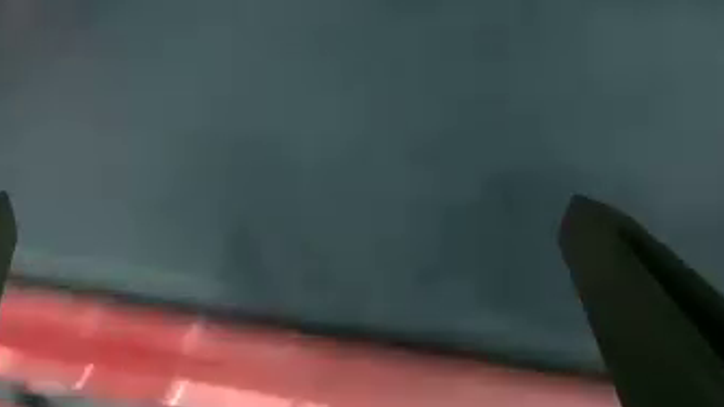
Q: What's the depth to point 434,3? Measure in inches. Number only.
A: 10.4
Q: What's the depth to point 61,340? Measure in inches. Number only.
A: 8.5
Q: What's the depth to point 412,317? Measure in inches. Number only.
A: 8.6
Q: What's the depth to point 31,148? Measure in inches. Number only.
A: 9.1
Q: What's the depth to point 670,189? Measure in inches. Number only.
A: 9.5
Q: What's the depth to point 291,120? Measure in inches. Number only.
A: 9.5
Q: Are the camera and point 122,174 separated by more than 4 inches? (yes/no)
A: yes
